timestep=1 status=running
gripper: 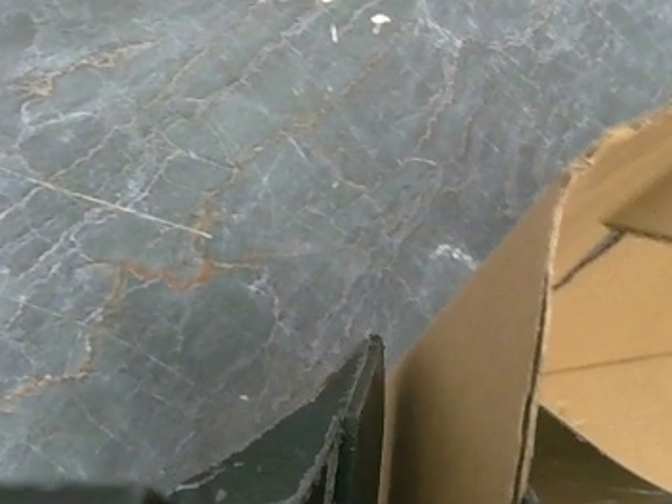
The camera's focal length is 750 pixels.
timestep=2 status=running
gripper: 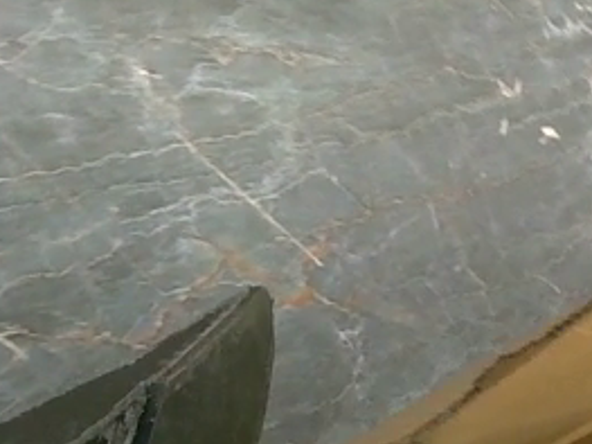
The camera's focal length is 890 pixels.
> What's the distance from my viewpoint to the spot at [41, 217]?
25.4 centimetres
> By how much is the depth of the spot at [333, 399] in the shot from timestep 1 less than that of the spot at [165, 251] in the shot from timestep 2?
15.5 centimetres
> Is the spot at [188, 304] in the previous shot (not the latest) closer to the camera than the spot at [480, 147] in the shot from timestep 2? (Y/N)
Y
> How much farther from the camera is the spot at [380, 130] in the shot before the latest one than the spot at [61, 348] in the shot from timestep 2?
5.6 centimetres
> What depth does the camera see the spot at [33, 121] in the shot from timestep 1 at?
26.2 centimetres
